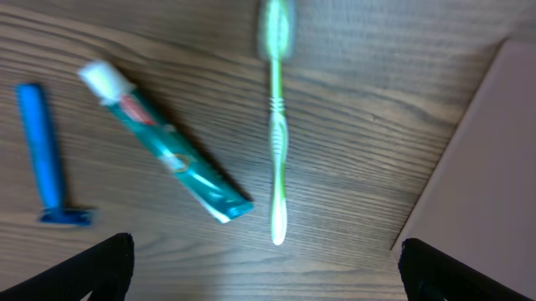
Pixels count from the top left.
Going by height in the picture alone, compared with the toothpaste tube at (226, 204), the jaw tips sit lower.
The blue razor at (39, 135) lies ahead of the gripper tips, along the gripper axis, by 9.8 centimetres.
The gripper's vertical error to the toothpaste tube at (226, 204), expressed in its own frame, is 5.8 centimetres down.
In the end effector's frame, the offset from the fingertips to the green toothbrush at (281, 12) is 0.8 centimetres to the right, 7.5 centimetres up and 9.3 centimetres forward.
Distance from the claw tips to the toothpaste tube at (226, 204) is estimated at 12.1 centimetres.
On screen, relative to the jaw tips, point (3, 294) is lower.
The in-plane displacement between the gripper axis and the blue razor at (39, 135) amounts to 15.5 centimetres to the left and 0.2 centimetres up.
